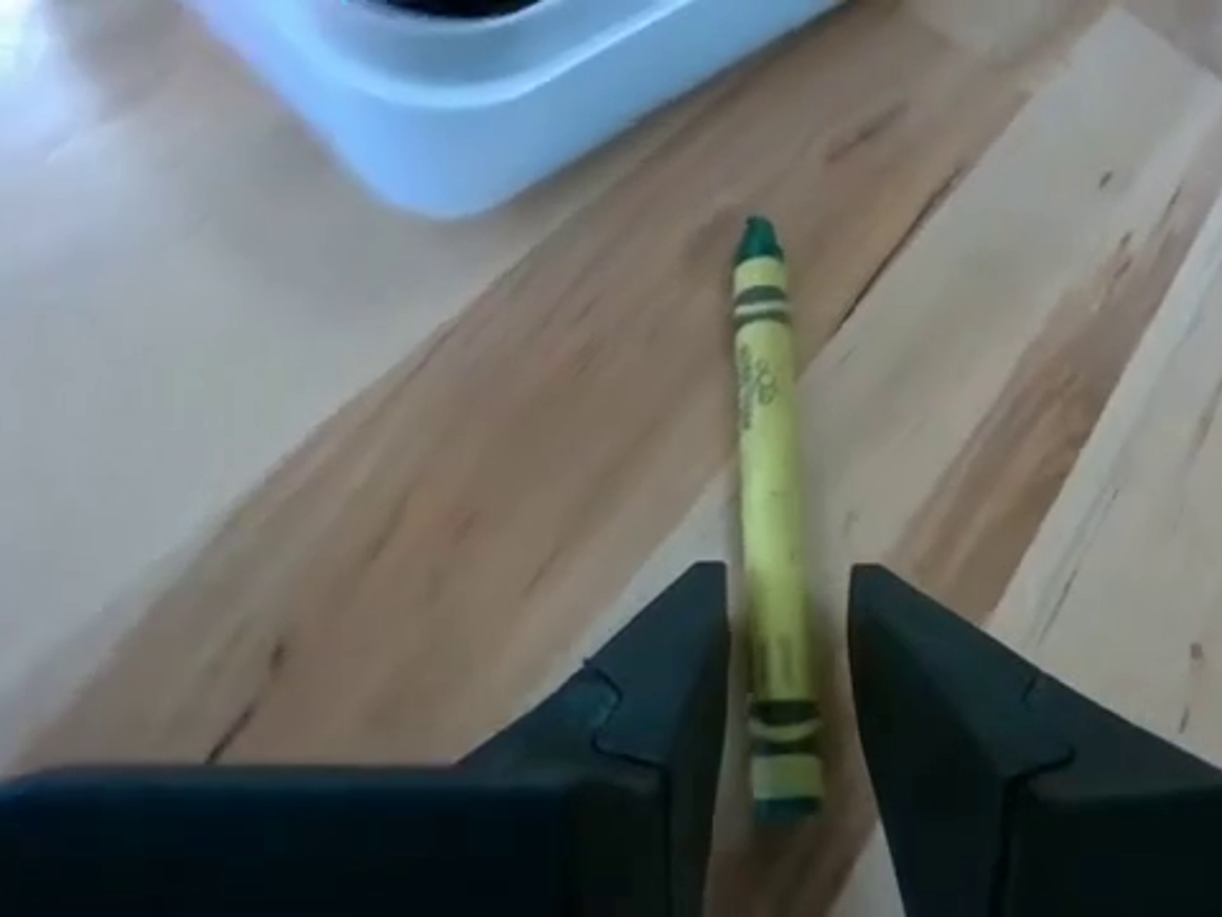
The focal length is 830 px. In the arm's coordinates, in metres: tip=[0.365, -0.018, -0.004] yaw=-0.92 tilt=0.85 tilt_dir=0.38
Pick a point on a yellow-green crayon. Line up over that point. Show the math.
Yellow-green crayon: pixel (770, 482)
Where the gripper would land: (795, 610)
Offset right in the image ≈ -0.005 m
Offset up in the image ≈ 0.014 m
Image right, in the arm's axes = (cos(yaw), sin(yaw)) = (cos(-0.92), sin(-0.92)) = (0.606, -0.796)
Image up, in the arm's axes = (-sin(yaw), cos(yaw)) = (0.796, 0.606)
Move = offset right * image right + offset up * image up = -0.005 * (0.606, -0.796) + 0.014 * (0.796, 0.606) = (0.008, 0.012) m
Target = tip + move = (0.365, -0.018) + (0.008, 0.012) = (0.373, -0.006) m
Length of the move = sqrt(0.008^2 + 0.012^2) = 0.014 m
Already lined up (within 0.02 m)? 0.014 < 0.02, so yes
